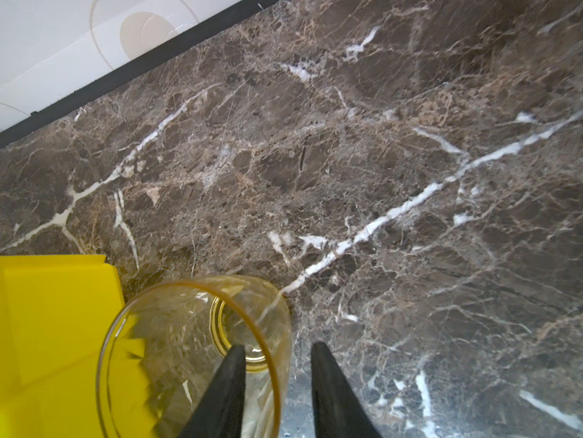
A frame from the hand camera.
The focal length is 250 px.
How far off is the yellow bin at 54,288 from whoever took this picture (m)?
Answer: 0.144
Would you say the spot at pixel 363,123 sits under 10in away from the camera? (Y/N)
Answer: Y.
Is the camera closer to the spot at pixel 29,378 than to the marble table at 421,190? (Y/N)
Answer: Y.
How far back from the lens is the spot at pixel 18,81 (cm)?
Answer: 23.1
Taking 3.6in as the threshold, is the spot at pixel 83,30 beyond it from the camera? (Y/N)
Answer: Y.
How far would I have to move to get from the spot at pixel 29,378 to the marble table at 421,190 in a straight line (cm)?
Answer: 24.6
